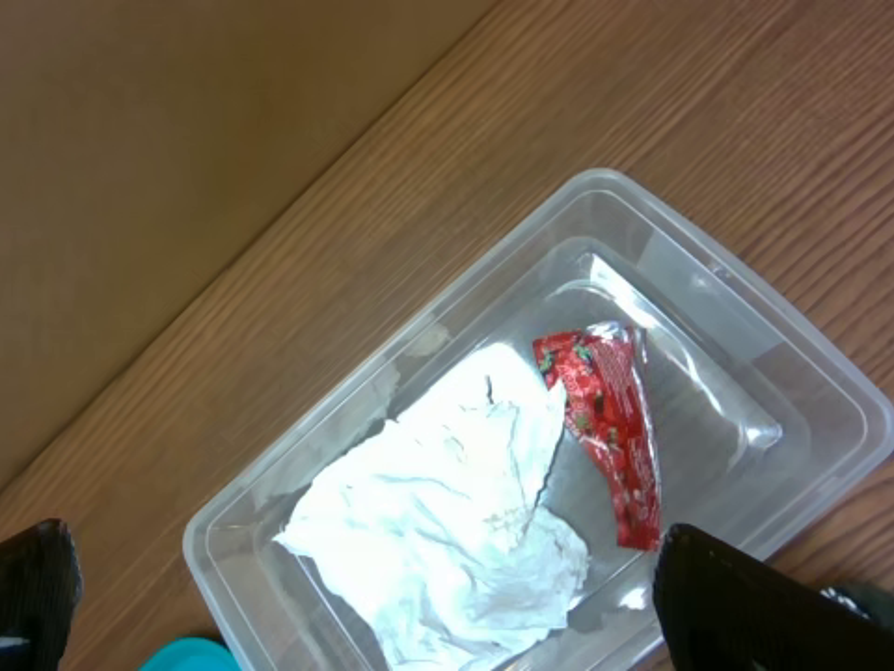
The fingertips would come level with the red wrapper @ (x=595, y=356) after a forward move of 10.2in.
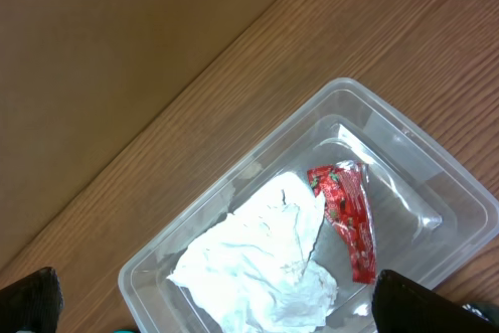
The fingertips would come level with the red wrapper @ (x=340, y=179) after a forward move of 10.2in.
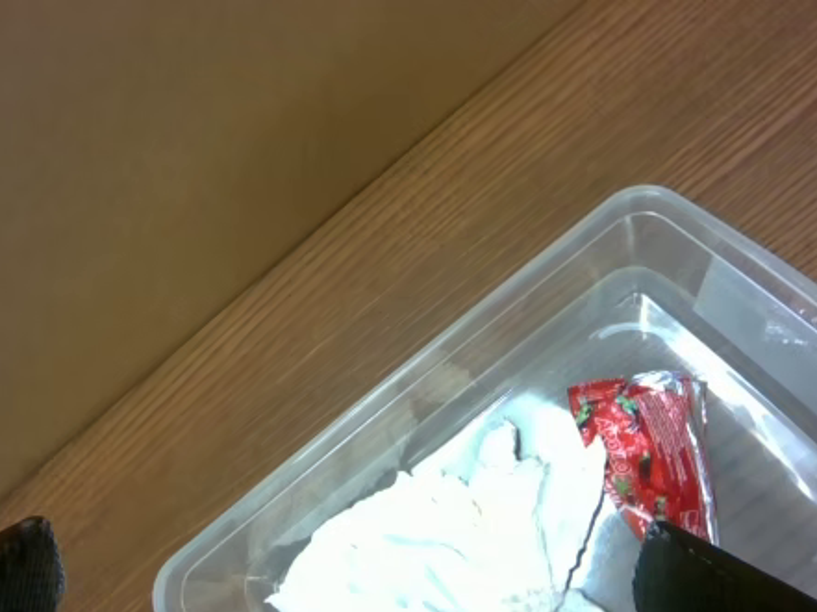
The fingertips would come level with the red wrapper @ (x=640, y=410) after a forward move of 7.6in.
